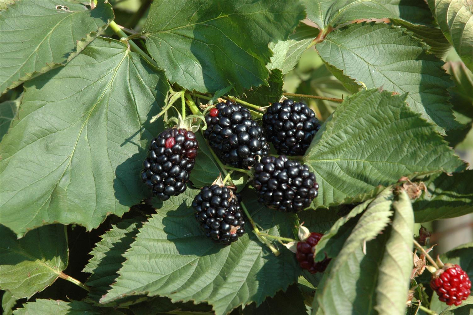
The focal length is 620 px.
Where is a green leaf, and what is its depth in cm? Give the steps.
Location: (373, 147)
Edge pixels: (306, 163), (437, 133)
Span in pixels = sqrt((437 - 306)^2 + (163 - 133)^2) = 134 px
True span ≈ 5.1 cm
Depth = focal length * true span / span in pixels = 620 * 5.1 / 134 = 23.6 cm
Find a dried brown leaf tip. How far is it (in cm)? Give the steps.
Location: (411, 188)
Edge pixels: (396, 186), (426, 191)
Span in pixels = sqrt((426 - 396)^2 + (191 - 186)^2) = 30 px
True span ≈ 1.1 cm
Depth = focal length * true span / span in pixels = 620 * 1.1 / 30 = 22.7 cm
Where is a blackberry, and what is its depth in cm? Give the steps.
Location: (169, 162)
Edge pixels: (157, 196), (183, 128)
Span in pixels = sqrt((183 - 157)^2 + (196 - 128)^2) = 73 px
True span ≈ 2.6 cm
Depth = focal length * true span / span in pixels = 620 * 2.6 / 73 = 22.1 cm
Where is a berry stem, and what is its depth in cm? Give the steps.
Location: (313, 97)
Edge pixels: (282, 93), (343, 100)
Span in pixels = sqrt((343 - 282)^2 + (100 - 93)^2) = 61 px
True span ≈ 2.7 cm
Depth = focal length * true span / span in pixels = 620 * 2.7 / 61 = 27.4 cm
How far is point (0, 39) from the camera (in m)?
0.24
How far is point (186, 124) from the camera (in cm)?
23.7
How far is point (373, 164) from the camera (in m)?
0.23
